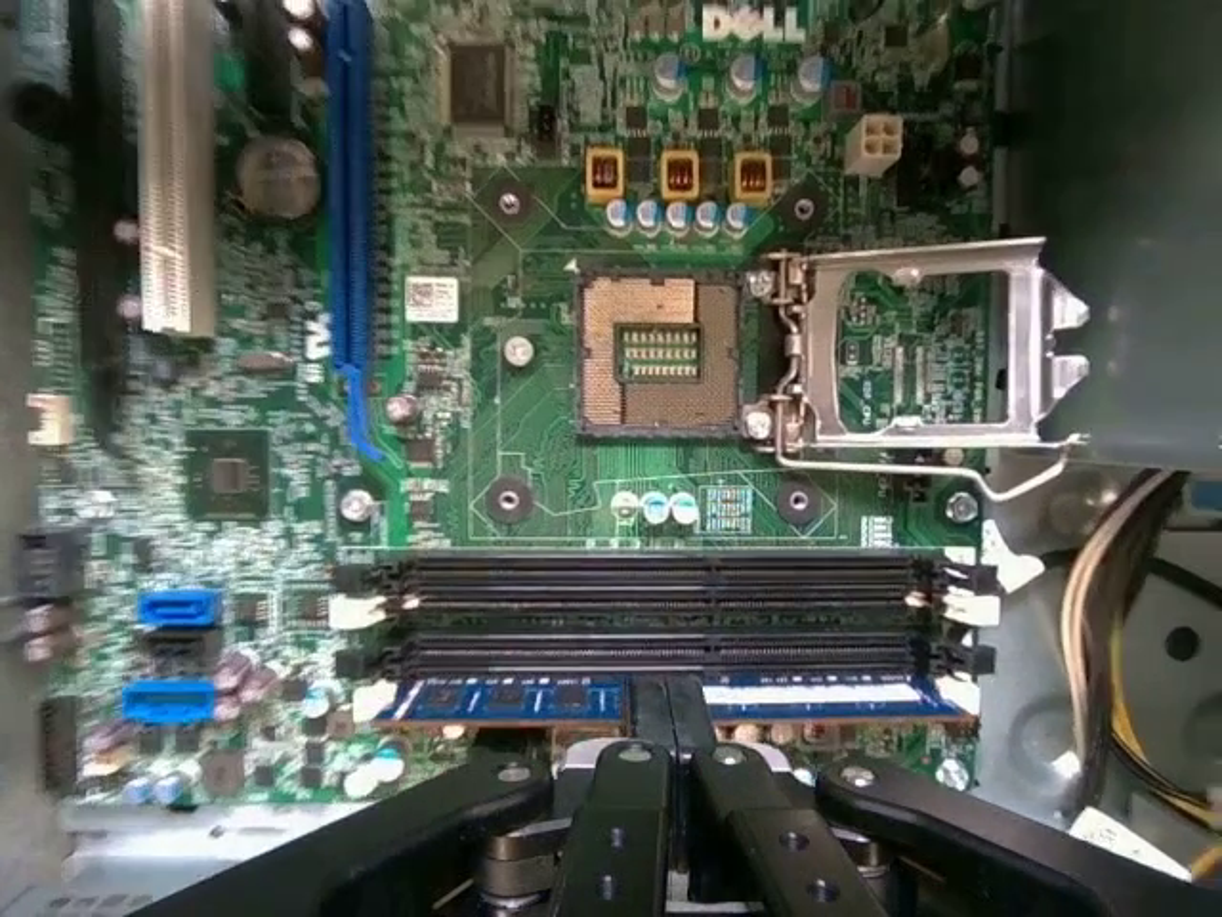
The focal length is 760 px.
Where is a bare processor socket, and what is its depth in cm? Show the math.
Pixel: (661, 352)
Edge pixels: (657, 276), (657, 436)
Apparent span = 436 − 276 = 160 px
True span ≈ 4.1 cm
Depth = focal length × true span / apparent span = 760 × 4.1 / 160 = 19.5 cm
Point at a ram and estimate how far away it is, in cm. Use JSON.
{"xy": [516, 700], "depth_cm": 17.9}
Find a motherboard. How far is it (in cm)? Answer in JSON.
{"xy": [556, 478], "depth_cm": 19.5}
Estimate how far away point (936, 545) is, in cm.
20.0
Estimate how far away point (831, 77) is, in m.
0.191
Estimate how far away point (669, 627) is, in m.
0.193
